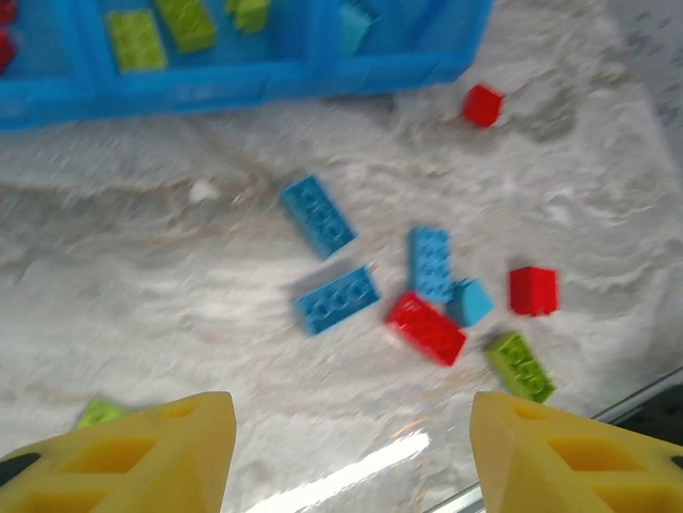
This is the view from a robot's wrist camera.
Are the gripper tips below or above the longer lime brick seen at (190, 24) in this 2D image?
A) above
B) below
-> B) below
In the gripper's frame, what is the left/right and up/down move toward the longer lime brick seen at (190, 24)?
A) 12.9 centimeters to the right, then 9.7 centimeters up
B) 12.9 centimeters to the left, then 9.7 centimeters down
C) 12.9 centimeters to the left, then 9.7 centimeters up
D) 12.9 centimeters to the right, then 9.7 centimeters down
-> C) 12.9 centimeters to the left, then 9.7 centimeters up
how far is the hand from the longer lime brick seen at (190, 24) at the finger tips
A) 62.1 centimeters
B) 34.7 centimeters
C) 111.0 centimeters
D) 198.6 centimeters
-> B) 34.7 centimeters
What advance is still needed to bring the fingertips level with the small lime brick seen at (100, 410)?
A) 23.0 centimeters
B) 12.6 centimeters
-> B) 12.6 centimeters
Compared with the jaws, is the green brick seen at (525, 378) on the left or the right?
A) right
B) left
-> A) right
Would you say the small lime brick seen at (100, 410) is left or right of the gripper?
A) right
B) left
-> B) left
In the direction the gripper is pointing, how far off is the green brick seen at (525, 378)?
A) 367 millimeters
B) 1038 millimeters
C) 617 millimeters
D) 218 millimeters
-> D) 218 millimeters
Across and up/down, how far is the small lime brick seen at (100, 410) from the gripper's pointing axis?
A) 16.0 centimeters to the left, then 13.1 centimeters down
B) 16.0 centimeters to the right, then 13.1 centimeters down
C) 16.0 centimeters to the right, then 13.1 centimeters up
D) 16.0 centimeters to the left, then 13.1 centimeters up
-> A) 16.0 centimeters to the left, then 13.1 centimeters down
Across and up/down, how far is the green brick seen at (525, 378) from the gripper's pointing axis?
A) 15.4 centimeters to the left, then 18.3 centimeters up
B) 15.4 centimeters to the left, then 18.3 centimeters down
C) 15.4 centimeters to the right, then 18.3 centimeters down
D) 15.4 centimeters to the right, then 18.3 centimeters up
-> C) 15.4 centimeters to the right, then 18.3 centimeters down
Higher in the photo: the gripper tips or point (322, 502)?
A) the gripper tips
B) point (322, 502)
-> A) the gripper tips
